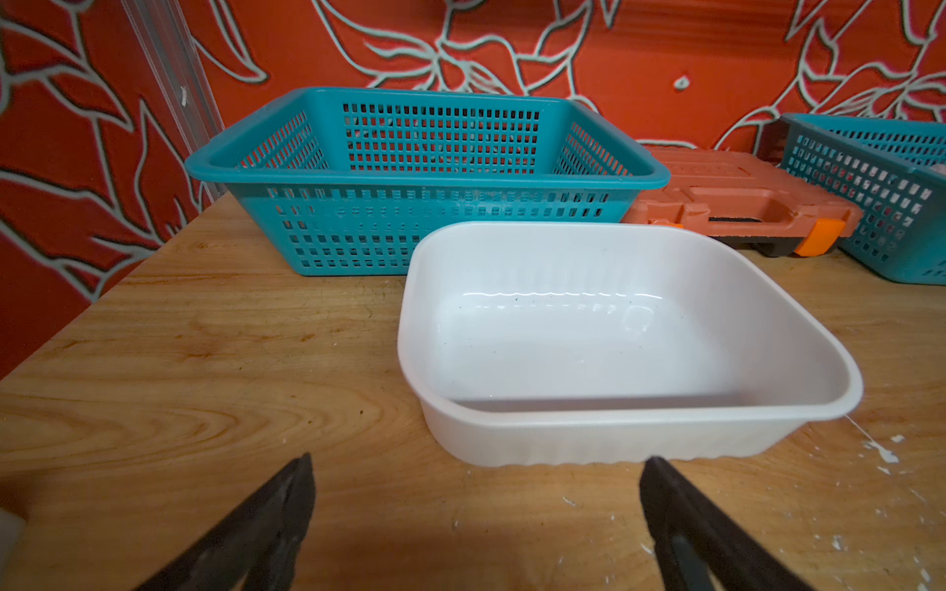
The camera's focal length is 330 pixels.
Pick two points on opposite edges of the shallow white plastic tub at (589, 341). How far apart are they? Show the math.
Actual span ≈ 16.5 cm
Opposite edges: (626, 224), (633, 460)
Span in pixels = √((633 - 626)² + (460 - 224)²) = 236 px
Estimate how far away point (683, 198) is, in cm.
33.6
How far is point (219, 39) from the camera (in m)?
0.38
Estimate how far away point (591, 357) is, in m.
0.25
